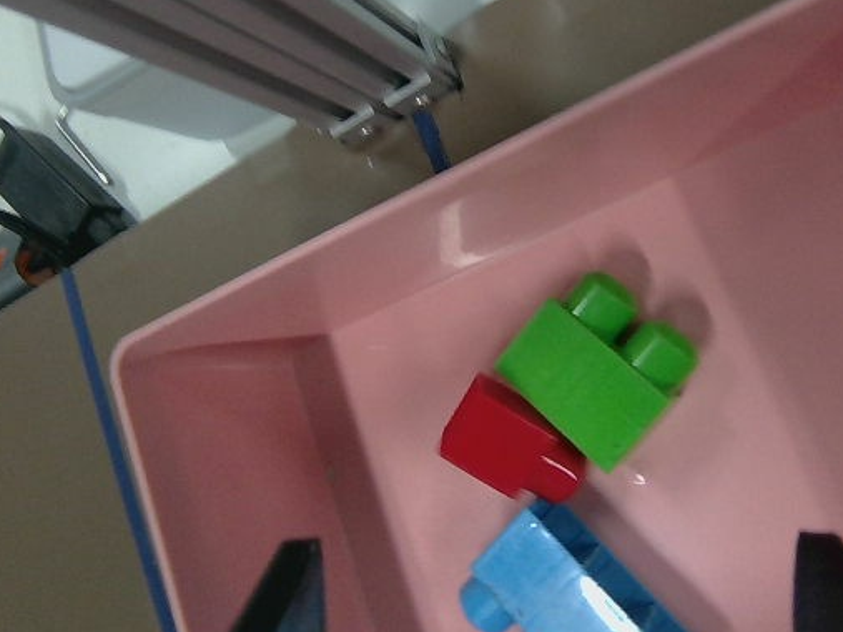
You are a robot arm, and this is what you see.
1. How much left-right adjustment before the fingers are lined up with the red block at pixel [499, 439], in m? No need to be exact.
0.01 metres left to line up with the red block at pixel [499, 439].
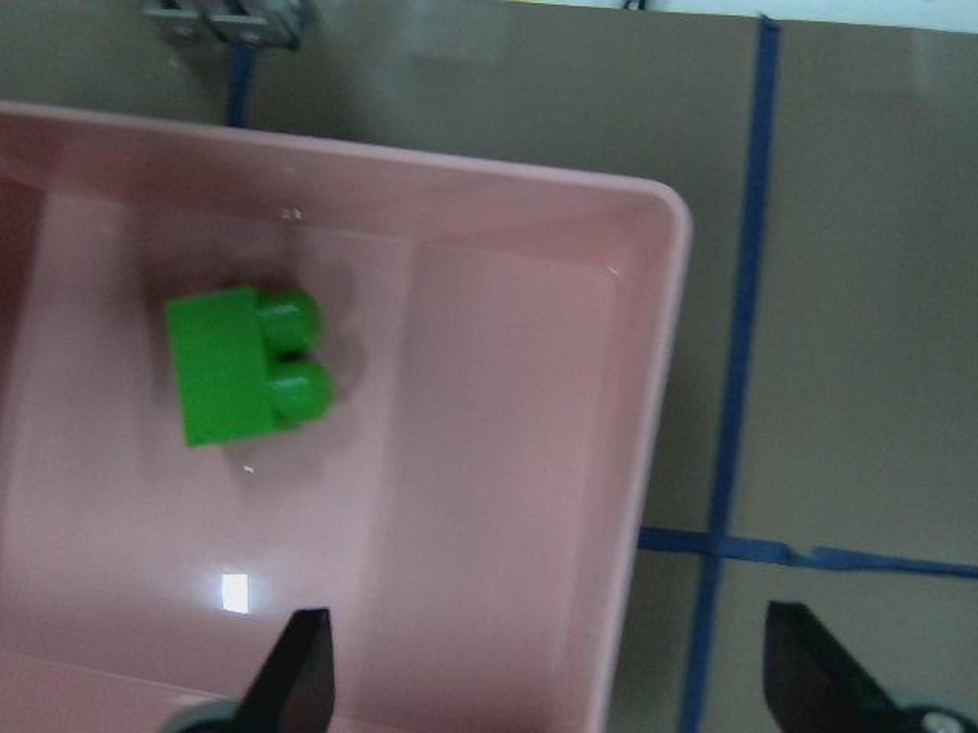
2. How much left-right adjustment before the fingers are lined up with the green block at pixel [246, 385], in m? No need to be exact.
0.11 metres left to line up with the green block at pixel [246, 385].
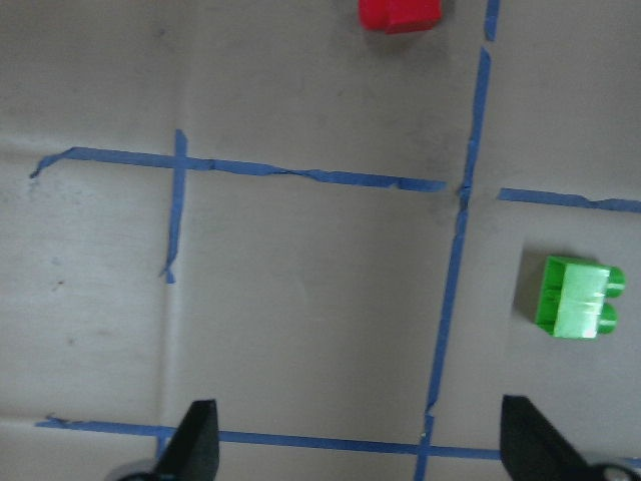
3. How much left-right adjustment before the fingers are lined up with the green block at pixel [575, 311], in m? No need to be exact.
0.19 metres right to line up with the green block at pixel [575, 311].
